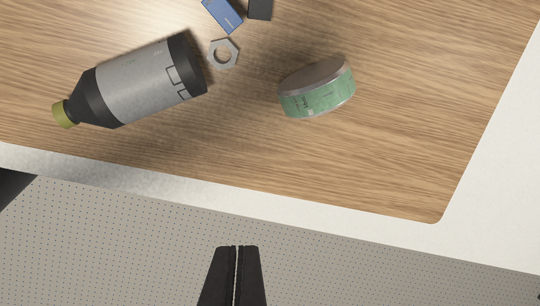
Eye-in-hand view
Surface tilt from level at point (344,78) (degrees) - 42 degrees
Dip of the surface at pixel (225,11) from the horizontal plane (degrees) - 0 degrees
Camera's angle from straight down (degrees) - 23 degrees
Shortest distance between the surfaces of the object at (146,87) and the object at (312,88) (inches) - 3 inches
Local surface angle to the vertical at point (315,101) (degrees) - 76 degrees
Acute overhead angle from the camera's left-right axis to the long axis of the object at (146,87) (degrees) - 20 degrees
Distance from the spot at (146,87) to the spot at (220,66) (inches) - 4 inches
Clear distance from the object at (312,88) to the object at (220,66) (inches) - 2 inches
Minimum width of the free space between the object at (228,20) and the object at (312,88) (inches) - 3 inches
